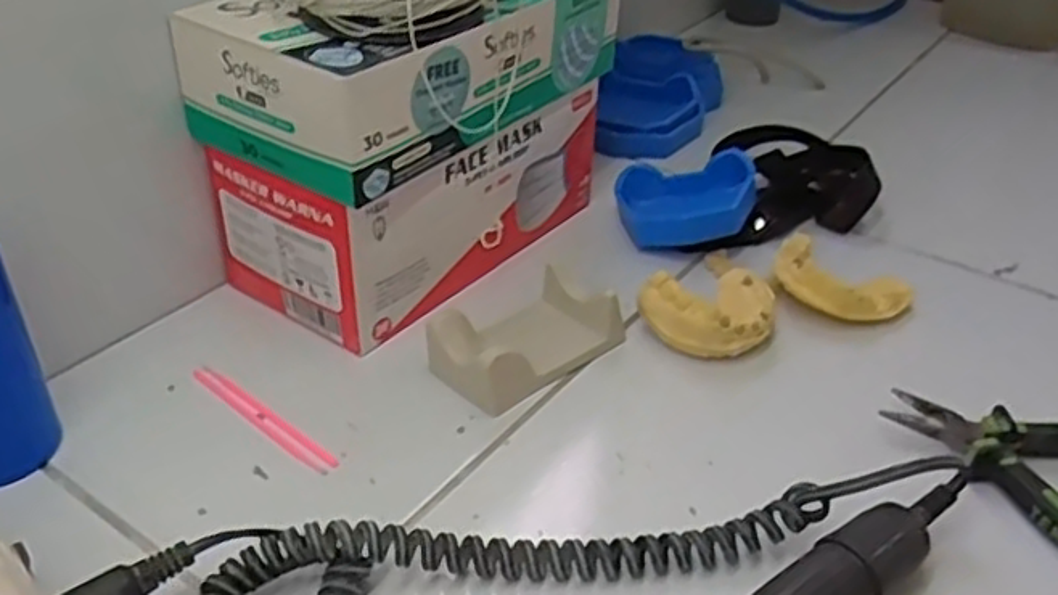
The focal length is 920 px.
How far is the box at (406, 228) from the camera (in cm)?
50.4
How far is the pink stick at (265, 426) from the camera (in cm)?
41.2
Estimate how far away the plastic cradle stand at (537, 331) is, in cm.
43.8
